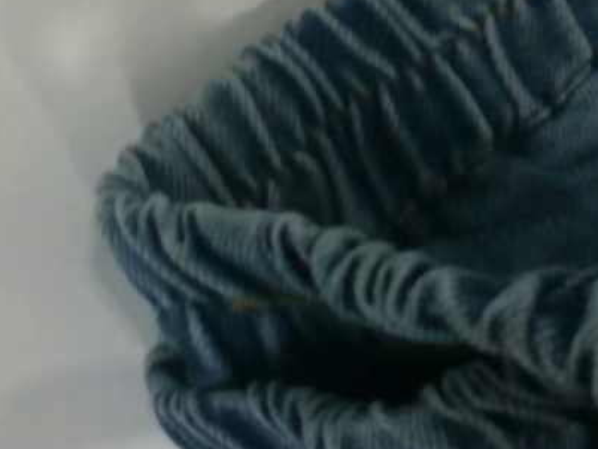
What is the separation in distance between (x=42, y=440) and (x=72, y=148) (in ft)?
0.181

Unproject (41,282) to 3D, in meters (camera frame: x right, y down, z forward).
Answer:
(-0.046, 0.010, 0.168)

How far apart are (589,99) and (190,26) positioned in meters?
0.084

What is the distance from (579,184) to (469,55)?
0.119 feet

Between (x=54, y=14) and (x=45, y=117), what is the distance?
17 mm

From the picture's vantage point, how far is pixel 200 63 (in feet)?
0.557

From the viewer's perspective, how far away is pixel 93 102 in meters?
0.164

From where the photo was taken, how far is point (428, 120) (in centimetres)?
18.2

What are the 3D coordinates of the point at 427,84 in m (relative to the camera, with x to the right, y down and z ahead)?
(0.026, -0.028, 0.181)

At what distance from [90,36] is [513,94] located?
83mm

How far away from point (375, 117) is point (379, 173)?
1.1 cm

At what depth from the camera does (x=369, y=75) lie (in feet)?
0.584

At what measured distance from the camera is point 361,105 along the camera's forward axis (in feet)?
0.586

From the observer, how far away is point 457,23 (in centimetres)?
17.8

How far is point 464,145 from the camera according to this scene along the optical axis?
0.184m

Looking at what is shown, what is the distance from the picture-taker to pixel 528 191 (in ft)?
0.614

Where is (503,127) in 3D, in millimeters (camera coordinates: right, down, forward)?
(42, -20, 186)

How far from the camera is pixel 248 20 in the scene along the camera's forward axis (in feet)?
0.561
